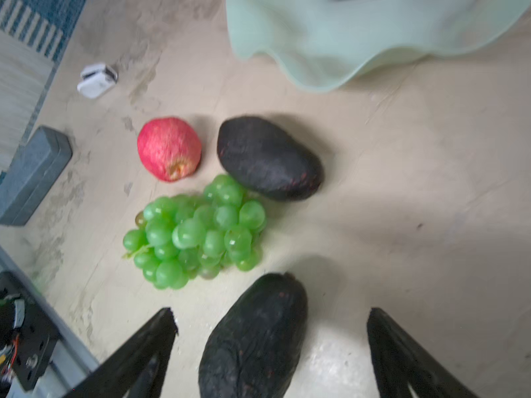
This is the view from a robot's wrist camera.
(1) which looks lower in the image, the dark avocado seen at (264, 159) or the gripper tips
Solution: the gripper tips
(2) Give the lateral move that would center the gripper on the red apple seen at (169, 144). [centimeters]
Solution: left 8.9 cm
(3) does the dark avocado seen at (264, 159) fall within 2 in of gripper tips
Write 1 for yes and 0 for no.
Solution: 0
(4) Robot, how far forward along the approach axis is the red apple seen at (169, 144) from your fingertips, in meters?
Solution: ~0.140 m
